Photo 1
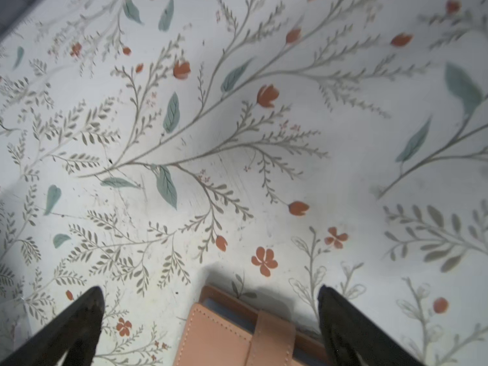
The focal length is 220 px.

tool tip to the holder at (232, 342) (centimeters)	5.7
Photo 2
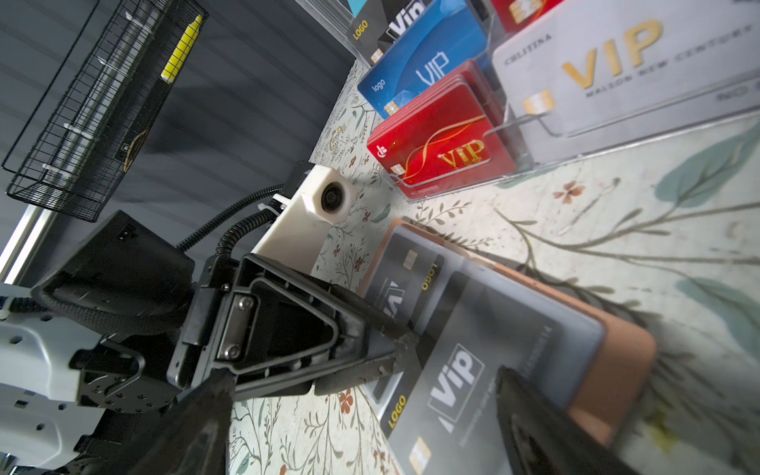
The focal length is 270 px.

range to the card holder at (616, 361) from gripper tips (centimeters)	8.1
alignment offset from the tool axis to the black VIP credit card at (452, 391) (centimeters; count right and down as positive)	3.9, 2.4
